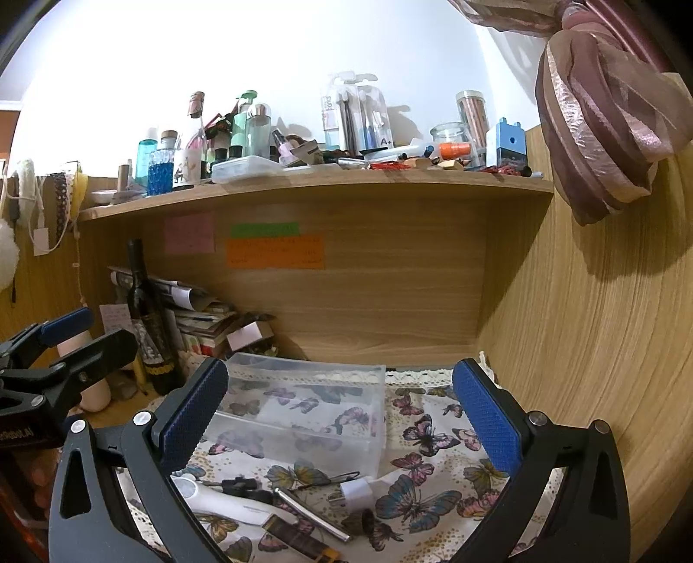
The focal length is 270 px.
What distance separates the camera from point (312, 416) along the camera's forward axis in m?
0.38

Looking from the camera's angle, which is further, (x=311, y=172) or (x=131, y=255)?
(x=131, y=255)

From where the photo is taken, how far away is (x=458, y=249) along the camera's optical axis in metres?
0.47

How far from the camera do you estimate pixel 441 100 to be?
416mm

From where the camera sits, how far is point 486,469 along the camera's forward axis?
0.24 meters

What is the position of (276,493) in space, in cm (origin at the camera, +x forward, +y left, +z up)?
(23.7, 7.4, -24.0)

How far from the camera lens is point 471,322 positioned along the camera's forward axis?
1.647ft

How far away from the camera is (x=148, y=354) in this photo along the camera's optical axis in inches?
14.79

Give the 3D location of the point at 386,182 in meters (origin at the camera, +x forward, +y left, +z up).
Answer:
(0.259, -0.048, 0.108)

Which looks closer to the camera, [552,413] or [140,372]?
[552,413]

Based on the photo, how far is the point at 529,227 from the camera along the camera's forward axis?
11.93 inches

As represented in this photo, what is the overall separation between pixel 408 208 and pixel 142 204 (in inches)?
17.31

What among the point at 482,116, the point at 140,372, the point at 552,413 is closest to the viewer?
the point at 552,413

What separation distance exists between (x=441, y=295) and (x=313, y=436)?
0.36m

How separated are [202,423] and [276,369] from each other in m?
0.39

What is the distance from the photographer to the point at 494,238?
423mm

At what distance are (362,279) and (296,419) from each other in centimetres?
28.0
